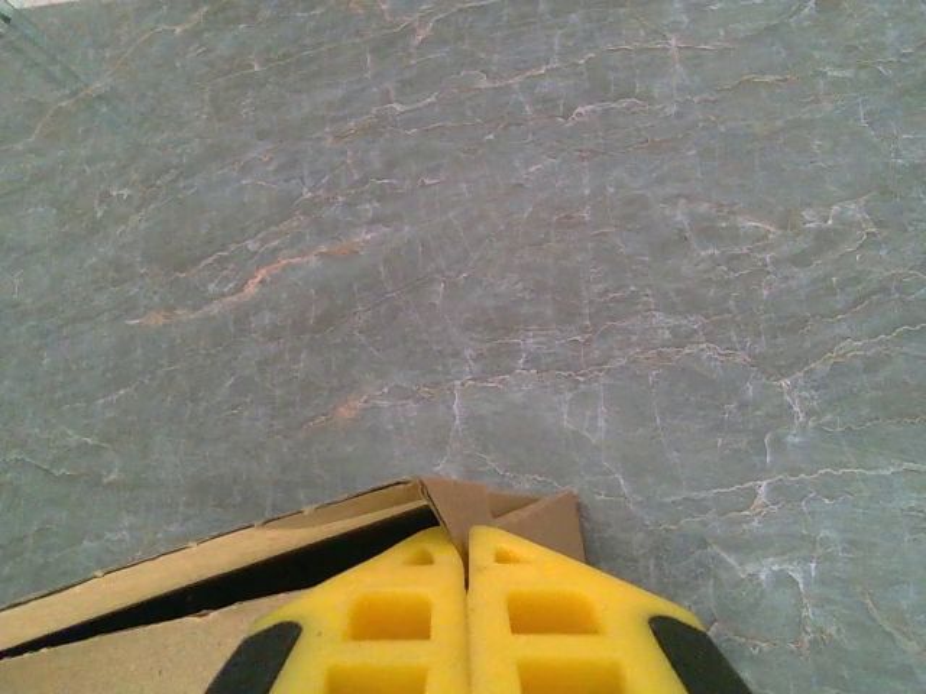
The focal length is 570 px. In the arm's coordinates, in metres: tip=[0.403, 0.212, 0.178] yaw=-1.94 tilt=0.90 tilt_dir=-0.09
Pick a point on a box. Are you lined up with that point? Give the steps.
Box: at (133, 629)
Spot straight below the gripper: (597, 571)
Error right in the image ≈ -0.070 m
Error up in the image ≈ -0.012 m
Image right, in the arm's axes = (cos(yaw), sin(yaw)) = (cos(-1.94), sin(-1.94)) = (-0.361, -0.933)
Image up, in the arm's axes = (-sin(yaw), cos(yaw)) = (0.933, -0.361)
Move = error right · image right + error up · image up = -0.070 · (-0.361, -0.933) + (-0.012) · (0.933, -0.361) = (0.014, 0.070) m
Target = tip + move = (0.403, 0.212) + (0.014, 0.070) = (0.417, 0.282) m
Distance to move = √(0.014² + 0.070²) = 0.071 m
Lined up (within 0.02 m)? 0.071 ≥ 0.02, so no
